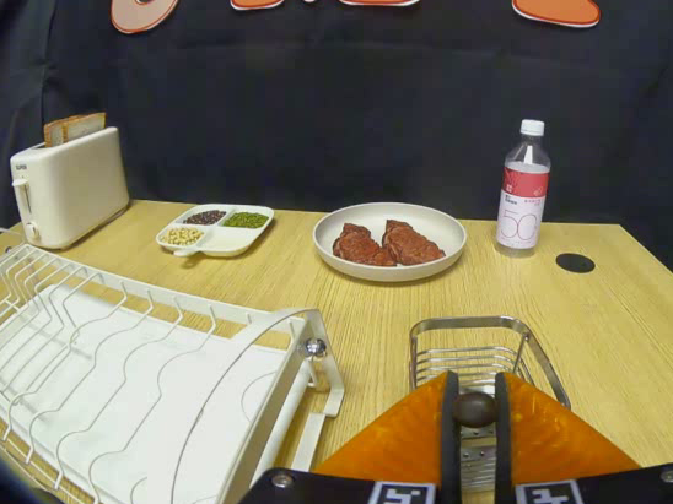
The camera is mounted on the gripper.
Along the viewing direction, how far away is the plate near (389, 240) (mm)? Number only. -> 490
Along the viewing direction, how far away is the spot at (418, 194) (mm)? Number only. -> 652
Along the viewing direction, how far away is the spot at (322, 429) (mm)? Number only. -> 254
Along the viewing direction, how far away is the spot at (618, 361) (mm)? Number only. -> 270
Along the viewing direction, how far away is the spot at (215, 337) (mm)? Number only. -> 344
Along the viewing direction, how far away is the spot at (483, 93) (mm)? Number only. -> 545
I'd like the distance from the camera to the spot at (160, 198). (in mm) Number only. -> 823
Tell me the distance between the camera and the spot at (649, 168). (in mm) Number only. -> 525
